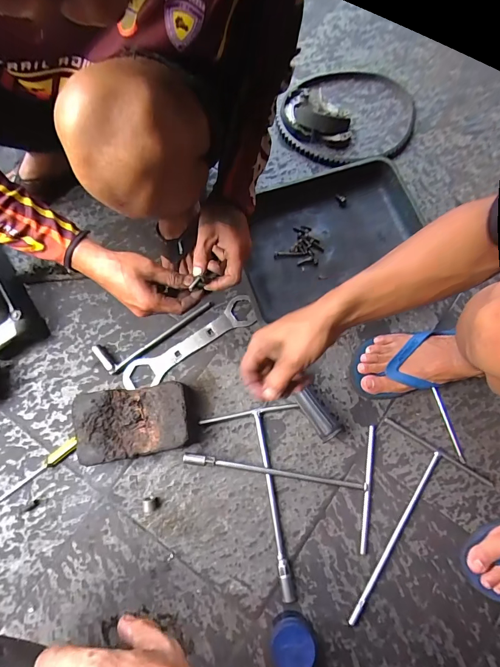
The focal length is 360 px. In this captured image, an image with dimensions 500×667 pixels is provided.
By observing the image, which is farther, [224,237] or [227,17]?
[224,237]

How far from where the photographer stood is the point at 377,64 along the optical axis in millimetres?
820

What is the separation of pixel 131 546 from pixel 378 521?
393 millimetres

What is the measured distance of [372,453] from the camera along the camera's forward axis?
0.609 metres

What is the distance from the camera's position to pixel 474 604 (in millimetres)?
557

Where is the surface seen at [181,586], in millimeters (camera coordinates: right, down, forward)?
(-105, 386, 555)

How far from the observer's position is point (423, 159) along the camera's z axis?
753 millimetres

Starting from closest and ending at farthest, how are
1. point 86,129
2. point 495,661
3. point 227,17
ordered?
point 86,129
point 227,17
point 495,661

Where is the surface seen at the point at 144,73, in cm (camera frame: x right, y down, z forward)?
(-8.2, -20.2, 28.3)

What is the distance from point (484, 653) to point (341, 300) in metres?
0.585

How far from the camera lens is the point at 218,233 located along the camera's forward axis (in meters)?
0.459

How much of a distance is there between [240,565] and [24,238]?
0.552m

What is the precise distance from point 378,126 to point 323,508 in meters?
0.764

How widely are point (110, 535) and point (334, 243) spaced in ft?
2.074

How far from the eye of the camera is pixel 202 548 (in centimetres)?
56.9

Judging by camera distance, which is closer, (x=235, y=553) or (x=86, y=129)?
(x=86, y=129)

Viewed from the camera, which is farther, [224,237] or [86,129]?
[224,237]

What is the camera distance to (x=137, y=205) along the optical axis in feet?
1.034

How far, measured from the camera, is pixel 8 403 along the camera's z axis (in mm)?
617

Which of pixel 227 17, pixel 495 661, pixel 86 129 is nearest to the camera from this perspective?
pixel 86 129

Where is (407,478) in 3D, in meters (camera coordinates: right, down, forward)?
(0.261, 0.240, 0.600)

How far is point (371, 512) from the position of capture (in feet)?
1.921

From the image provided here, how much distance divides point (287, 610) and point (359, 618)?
4.25 inches
